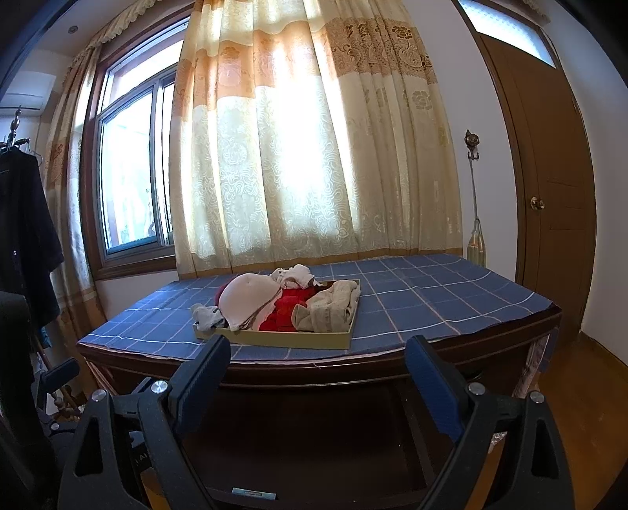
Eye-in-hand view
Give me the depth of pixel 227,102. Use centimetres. 71.4 cm
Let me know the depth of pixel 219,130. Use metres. 0.753 m
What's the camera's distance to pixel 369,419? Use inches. 15.0 in
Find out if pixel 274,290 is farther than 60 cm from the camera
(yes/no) no
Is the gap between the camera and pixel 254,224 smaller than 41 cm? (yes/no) no
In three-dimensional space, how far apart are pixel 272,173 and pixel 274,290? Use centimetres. 50.4 cm
